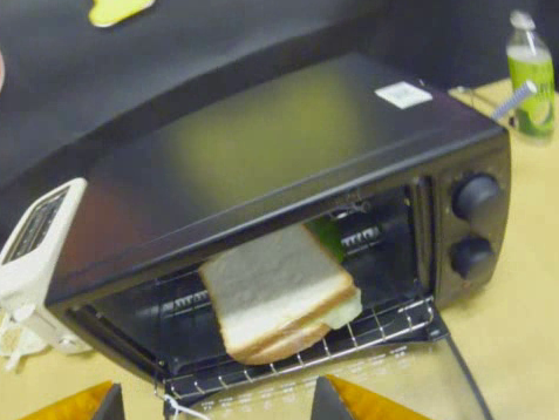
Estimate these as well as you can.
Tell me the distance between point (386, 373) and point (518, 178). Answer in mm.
Around 323 millimetres
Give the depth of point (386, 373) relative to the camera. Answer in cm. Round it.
Around 28 centimetres
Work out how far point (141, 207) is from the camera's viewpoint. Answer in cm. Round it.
Around 24 centimetres
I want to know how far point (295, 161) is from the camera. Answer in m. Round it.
Around 0.23 metres
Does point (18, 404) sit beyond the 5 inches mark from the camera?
Yes
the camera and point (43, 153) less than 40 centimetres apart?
No
